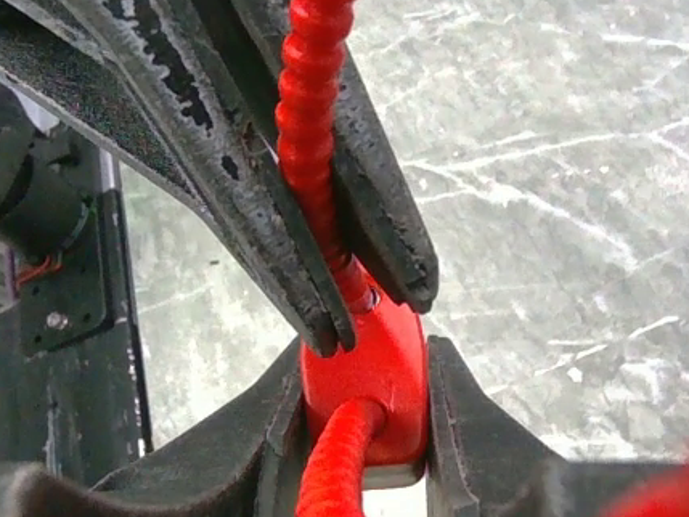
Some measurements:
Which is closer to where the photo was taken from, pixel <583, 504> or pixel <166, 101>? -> Pixel <583, 504>
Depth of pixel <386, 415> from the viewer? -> 10.2cm
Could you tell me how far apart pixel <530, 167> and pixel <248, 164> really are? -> 38.3cm
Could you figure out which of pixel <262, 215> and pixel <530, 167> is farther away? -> Pixel <530, 167>
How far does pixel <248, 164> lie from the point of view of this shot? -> 7.2cm
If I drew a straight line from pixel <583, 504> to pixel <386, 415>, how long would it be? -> 7.1cm
